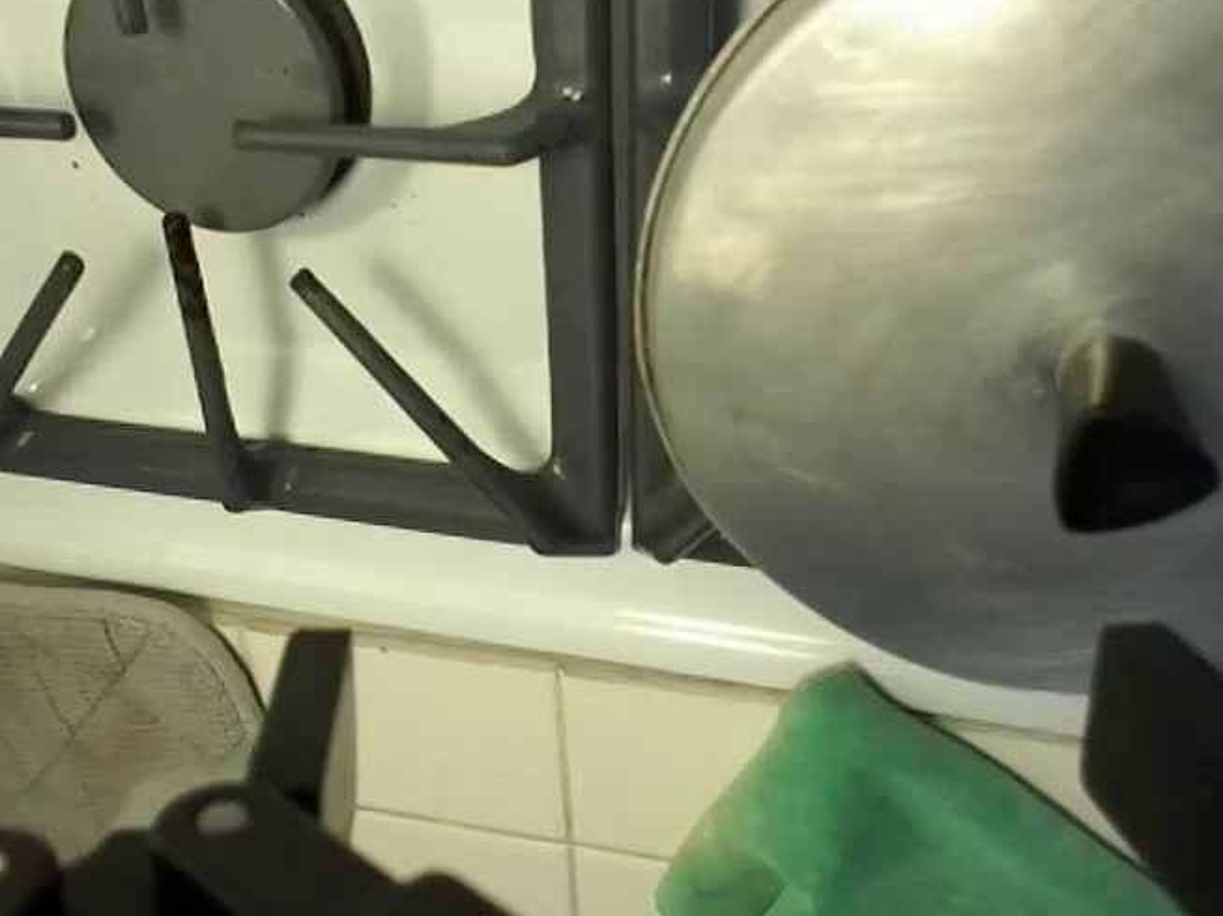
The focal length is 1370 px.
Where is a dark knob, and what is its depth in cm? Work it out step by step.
Pixel: (1126, 443)
Edge pixels: (1070, 357), (1152, 521)
Size in pixels = sqrt((1152 - 1070)**2 + (521 - 357)**2) = 183 px
Actual size ~ 2.9 cm
Distance from the camera = focal length * actual size / size in pixels = 1370 * 2.9 / 183 = 21.7 cm
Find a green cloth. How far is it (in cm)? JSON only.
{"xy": [932, 853], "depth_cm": 41.0}
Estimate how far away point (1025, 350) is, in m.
0.22
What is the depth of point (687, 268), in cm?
23.5
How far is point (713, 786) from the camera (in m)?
0.44
